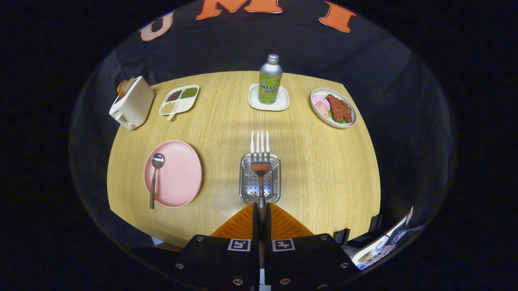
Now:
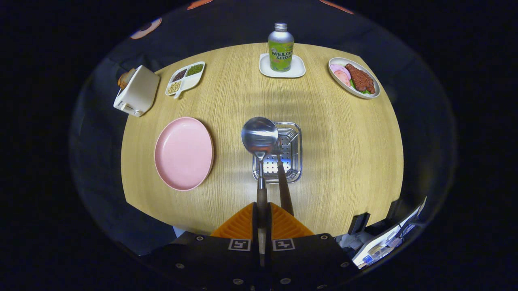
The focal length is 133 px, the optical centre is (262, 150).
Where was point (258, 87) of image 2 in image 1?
[245, 118]
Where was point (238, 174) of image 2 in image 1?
[224, 197]
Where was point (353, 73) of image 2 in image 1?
[333, 104]
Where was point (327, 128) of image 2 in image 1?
[304, 157]
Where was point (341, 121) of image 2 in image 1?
[317, 150]
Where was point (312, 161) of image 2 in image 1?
[291, 187]
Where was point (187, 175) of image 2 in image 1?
[176, 194]
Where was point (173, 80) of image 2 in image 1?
[167, 99]
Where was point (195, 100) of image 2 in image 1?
[187, 124]
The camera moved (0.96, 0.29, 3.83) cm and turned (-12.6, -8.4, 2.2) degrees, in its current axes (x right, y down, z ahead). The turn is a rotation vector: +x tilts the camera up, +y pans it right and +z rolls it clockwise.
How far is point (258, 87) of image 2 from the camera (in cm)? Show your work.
Same point in image 1: (245, 118)
Lens distortion: too large to triangulate
Depth ~ 32.0 cm
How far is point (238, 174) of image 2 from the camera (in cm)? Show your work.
Same point in image 1: (224, 197)
Lens distortion: too large to triangulate
Depth ~ 29.5 cm
